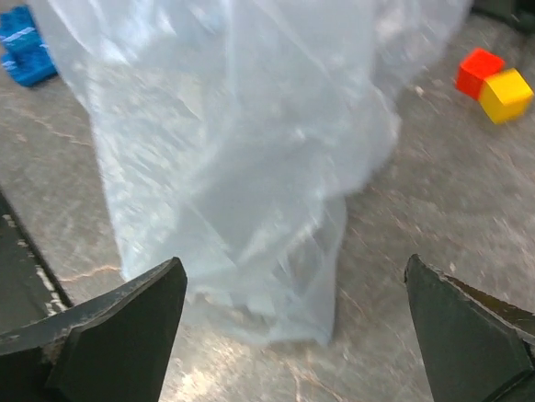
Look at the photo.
Should the operator aim the camera further left or right to push the red block @ (483, 63) out of the frame sooner? -> left
If I push the yellow block @ (507, 94) from its right side, will it move toward the centre or away from the centre of the photo? -> toward the centre
Say someone nudges the red block @ (483, 63) straight toward the middle of the picture. Would it slide right or left? -> left
Should a stitched panorama frame go on the left or right edge to reveal more space on the yellow block @ (507, 94)'s side of the gripper? -> right
